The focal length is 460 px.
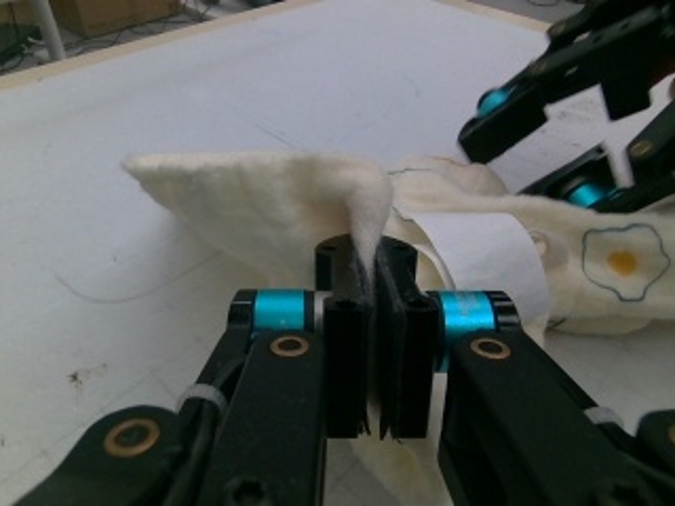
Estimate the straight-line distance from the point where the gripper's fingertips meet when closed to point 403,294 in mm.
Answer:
31

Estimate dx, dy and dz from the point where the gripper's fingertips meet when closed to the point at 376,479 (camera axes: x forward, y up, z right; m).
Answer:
(0.025, -0.061, 0.007)

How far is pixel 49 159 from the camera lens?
0.820 feet

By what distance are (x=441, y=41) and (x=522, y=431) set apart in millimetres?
434

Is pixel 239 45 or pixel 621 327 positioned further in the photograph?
pixel 239 45

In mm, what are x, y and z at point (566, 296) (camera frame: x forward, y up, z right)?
(167, -15, 81)

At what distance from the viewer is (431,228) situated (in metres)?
0.144

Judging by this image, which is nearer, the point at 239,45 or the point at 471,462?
the point at 471,462

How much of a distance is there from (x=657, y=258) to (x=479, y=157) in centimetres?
9.1

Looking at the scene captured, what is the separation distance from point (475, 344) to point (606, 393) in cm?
12.9

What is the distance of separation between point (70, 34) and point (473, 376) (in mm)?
2547

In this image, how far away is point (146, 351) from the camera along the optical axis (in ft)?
0.551

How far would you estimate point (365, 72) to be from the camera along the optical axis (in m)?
0.362

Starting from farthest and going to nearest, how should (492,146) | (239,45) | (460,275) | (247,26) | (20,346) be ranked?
(247,26) > (239,45) > (492,146) > (20,346) > (460,275)

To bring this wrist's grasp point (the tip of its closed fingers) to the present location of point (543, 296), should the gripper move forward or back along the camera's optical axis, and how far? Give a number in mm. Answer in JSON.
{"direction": "forward", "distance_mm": 29}

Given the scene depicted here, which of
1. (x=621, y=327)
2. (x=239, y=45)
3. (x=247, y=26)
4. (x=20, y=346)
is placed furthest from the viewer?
(x=247, y=26)

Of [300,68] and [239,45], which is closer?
[300,68]

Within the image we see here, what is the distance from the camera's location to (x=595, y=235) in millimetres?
162

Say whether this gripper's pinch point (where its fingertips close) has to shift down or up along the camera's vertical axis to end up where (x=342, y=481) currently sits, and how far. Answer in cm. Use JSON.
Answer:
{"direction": "down", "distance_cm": 6.2}

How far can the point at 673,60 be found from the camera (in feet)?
0.607

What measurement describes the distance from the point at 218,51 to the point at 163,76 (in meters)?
0.063

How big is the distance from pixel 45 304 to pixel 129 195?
7.5 centimetres

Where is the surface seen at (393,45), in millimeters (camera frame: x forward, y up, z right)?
(411, 186, 50)

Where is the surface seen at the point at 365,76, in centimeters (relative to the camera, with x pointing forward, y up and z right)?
(35.8, 13.7, 2.2)

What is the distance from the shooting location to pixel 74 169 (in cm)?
24.5

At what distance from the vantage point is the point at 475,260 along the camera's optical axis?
0.137 meters

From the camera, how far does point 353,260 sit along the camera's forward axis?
10.3cm
